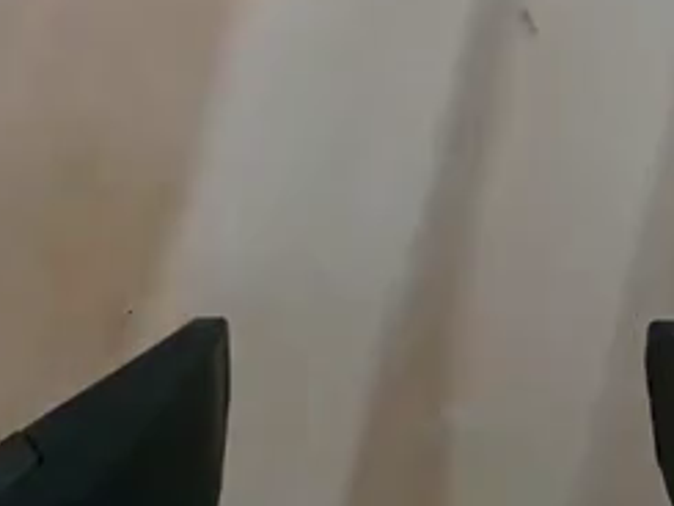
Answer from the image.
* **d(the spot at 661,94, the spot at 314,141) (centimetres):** 7.7
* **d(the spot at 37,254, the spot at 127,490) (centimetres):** 9.5
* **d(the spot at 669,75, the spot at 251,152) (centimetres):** 9.2
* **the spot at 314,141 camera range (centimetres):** 17.0
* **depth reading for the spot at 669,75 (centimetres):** 18.7
